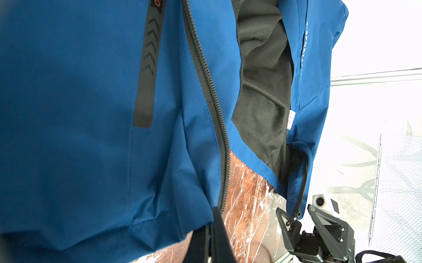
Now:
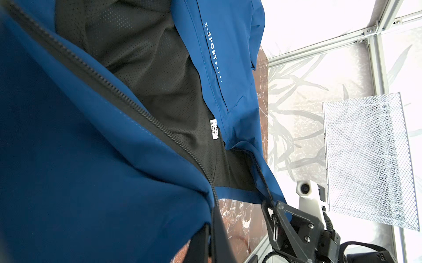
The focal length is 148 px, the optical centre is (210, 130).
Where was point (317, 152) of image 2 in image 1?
[362, 184]
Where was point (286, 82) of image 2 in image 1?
[340, 104]
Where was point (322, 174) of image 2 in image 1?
[364, 208]
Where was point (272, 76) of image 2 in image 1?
hidden
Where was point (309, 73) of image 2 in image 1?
[367, 101]
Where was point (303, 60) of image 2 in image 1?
[362, 87]
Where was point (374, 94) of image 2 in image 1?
out of view
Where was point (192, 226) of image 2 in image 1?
on the gripper
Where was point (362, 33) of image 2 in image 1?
out of view
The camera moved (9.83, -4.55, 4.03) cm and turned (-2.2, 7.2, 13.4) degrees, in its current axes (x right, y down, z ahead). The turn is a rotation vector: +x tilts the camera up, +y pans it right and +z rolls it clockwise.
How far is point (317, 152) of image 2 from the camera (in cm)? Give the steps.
Match in image 1: (362, 184)
Lens distortion: small
With the camera's turn undone = (362, 184) rotated by (2.2, -7.2, -13.4) degrees = (333, 142)
Parallax in x = 333 - 317 = 16 px
Pixels from centre = 333 - 210 = 123 px
Depth = (focal length · move right - pixels from centre · move ahead) / parallax = (148 · 9.83 - 123 · 4.03) / 16 = (1454.84 - 495.69) / 16 = 959.15 / 16 = 59.9 cm
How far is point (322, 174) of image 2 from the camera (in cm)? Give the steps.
Match in image 1: (364, 208)
Lens distortion: small, but non-square pixels can throw off triangulation
Depth ≈ 58.1 cm
